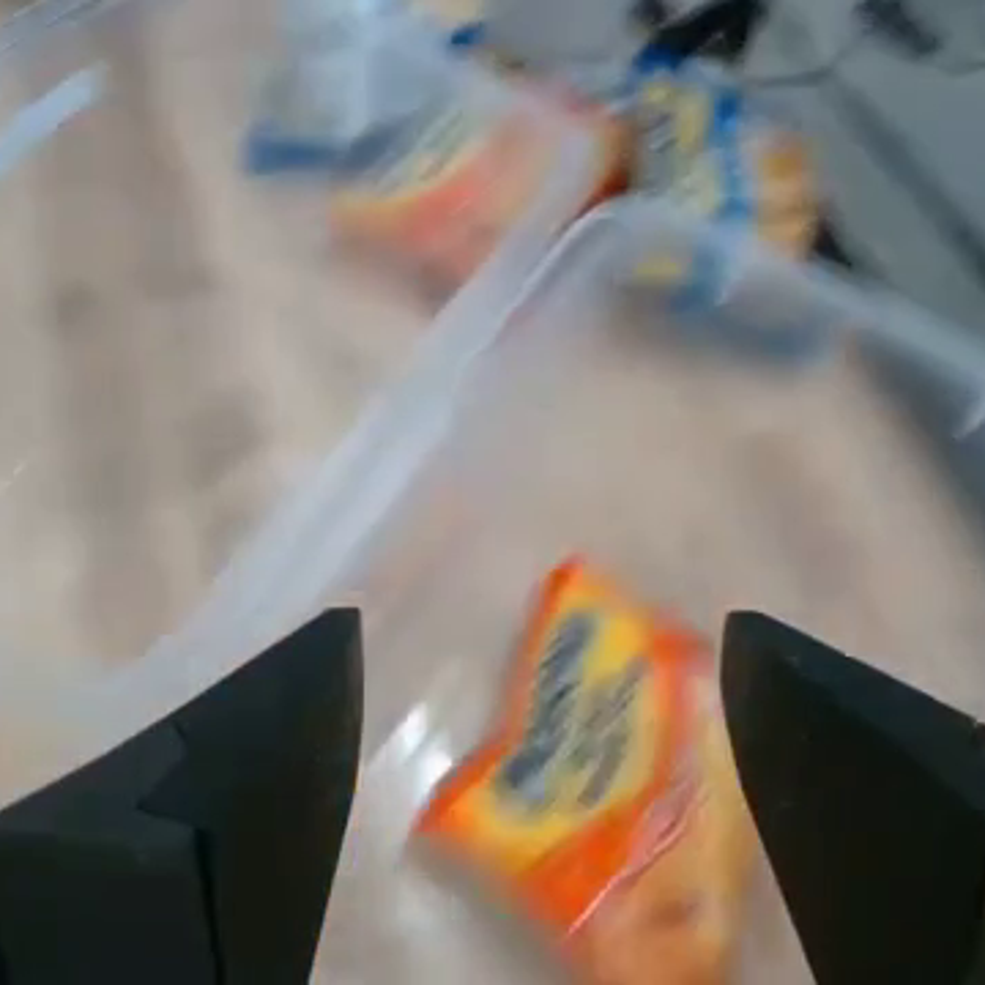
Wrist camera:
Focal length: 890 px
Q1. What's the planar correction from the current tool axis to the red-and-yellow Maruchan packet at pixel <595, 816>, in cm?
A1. right: 3.2 centimetres, down: 14.1 centimetres

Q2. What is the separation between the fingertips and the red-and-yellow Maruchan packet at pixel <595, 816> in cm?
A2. 19.8 centimetres

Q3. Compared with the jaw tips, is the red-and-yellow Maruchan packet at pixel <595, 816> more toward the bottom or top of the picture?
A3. bottom

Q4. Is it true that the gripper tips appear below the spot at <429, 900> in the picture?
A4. no

